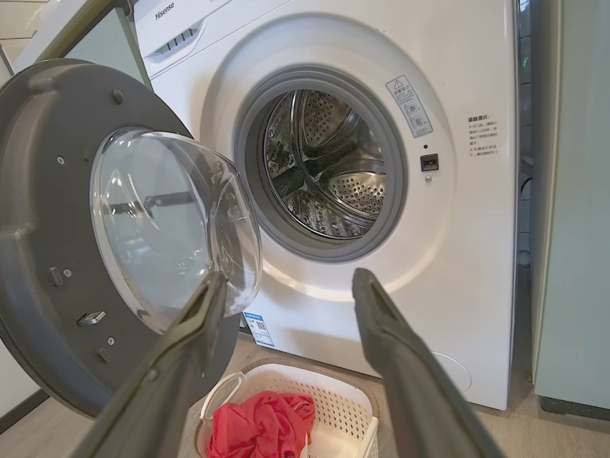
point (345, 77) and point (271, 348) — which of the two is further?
point (271, 348)

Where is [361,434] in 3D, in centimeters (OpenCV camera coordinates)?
(10.3, 37.5, 56.7)

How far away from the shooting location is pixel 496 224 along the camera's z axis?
0.416 m

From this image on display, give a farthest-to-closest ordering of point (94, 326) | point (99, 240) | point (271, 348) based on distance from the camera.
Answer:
point (271, 348)
point (99, 240)
point (94, 326)

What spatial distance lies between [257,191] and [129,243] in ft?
1.065

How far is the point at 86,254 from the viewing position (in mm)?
291

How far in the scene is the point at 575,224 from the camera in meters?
0.380

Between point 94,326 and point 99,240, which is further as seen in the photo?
point 99,240

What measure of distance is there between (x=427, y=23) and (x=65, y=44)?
2.706ft

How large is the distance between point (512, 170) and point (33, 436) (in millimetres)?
1261

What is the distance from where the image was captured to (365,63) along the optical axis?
415 millimetres

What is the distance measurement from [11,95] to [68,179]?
0.089 meters

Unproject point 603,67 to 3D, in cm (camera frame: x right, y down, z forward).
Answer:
(29.4, -15.9, 30.6)

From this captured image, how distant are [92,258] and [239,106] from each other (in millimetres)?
369

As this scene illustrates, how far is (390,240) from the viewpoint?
52.8 cm

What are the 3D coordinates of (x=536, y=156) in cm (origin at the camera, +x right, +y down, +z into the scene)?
(27.3, -8.5, 37.6)

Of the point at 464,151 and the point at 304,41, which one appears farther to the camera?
the point at 304,41

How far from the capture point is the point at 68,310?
0.253 m

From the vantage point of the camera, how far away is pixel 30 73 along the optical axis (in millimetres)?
285

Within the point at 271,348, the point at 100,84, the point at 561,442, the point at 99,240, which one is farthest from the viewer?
the point at 271,348

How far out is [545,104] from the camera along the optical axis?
34.4 centimetres

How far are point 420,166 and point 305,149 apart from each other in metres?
0.490

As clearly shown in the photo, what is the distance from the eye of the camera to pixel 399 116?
1.401 ft
